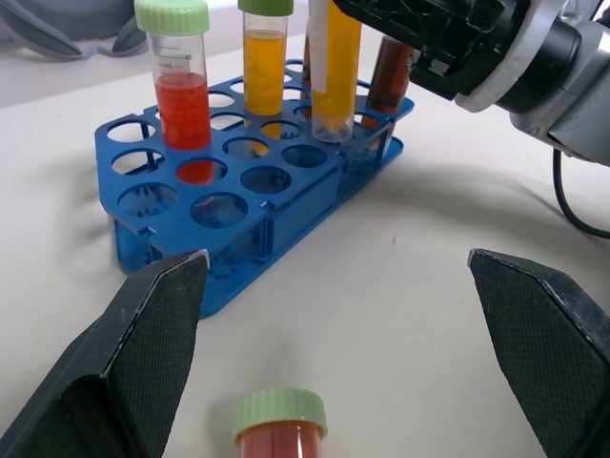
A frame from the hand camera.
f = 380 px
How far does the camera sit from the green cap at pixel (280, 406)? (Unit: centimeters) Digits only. 13.1
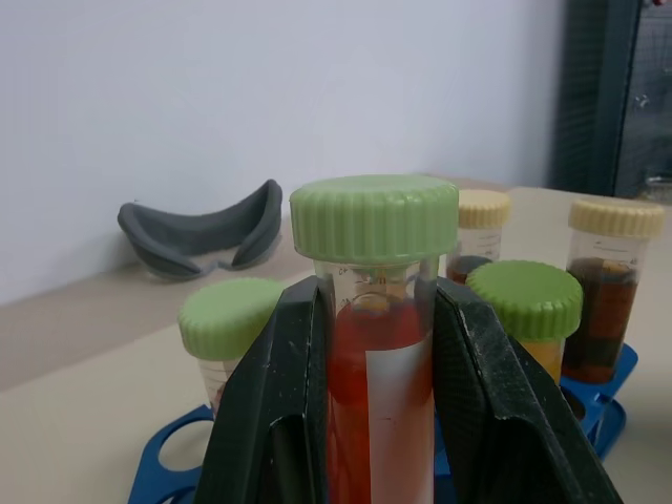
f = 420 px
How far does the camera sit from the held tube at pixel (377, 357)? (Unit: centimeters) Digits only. 7.9
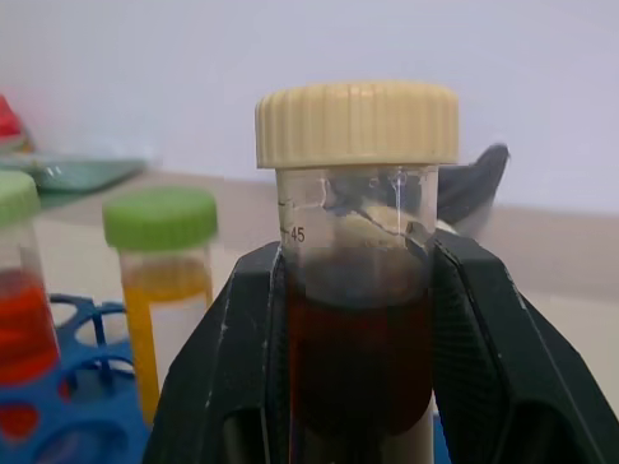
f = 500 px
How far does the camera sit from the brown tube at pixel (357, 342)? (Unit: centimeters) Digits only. 8.0
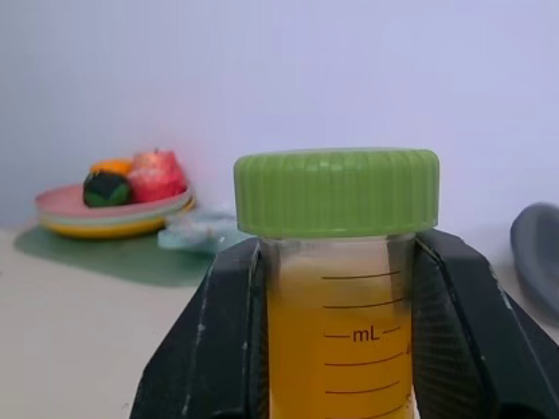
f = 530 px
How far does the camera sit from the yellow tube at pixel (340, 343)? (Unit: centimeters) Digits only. 8.6
